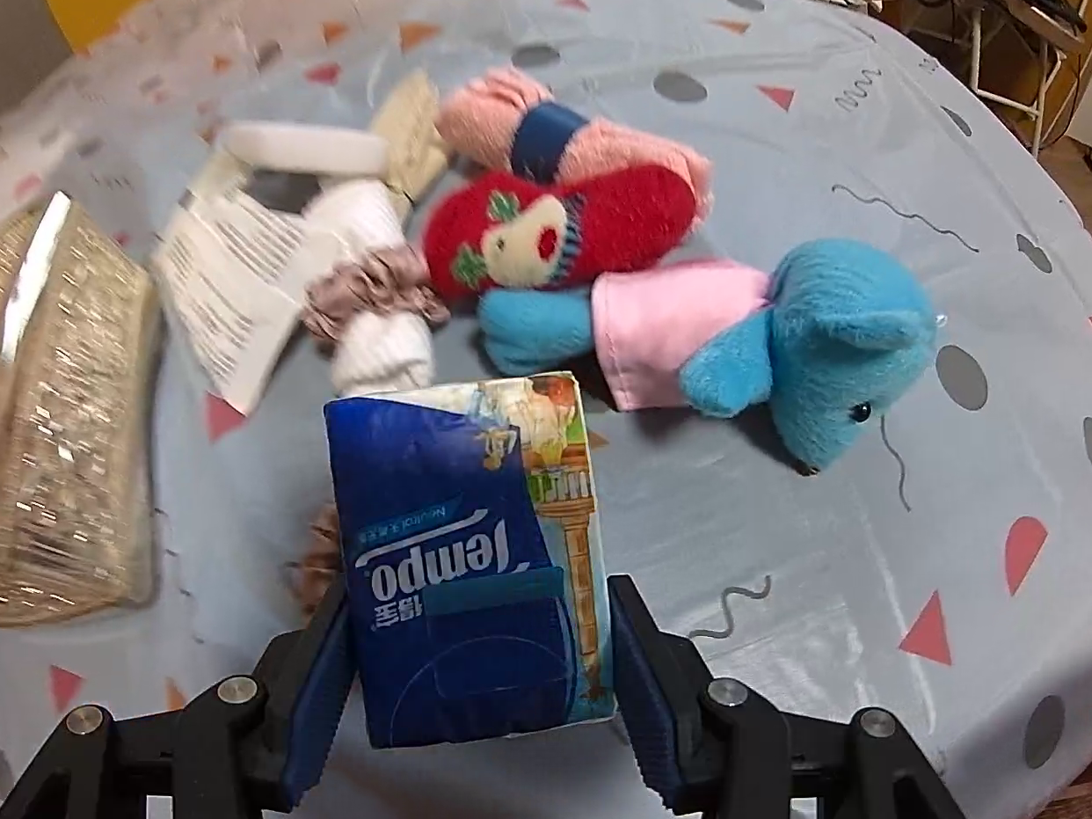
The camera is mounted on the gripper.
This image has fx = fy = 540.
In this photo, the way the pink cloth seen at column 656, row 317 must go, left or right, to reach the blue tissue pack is left.
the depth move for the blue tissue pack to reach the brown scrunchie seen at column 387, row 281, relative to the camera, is farther
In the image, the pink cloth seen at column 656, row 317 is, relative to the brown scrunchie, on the right.
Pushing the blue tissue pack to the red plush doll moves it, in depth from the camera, farther
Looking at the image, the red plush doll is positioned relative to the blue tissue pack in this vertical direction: up.
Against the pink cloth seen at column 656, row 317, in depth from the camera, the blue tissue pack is closer.
